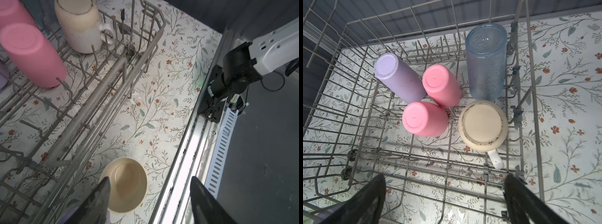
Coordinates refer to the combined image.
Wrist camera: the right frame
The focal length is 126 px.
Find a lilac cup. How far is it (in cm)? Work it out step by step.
Location: (398, 77)
Endpoints: (390, 89), (410, 67)
Apparent size = √((410 - 390)² + (89 - 67)²) = 30 px
Real size ≈ 6.7 cm
Distance from the camera = focal length × real size / apparent size = 126 × 6.7 / 30 = 28.1 cm
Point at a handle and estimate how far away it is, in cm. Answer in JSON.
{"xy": [496, 159], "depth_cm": 22.3}
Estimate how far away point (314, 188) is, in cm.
44.0
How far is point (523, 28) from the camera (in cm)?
39.7
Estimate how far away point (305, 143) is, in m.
0.526
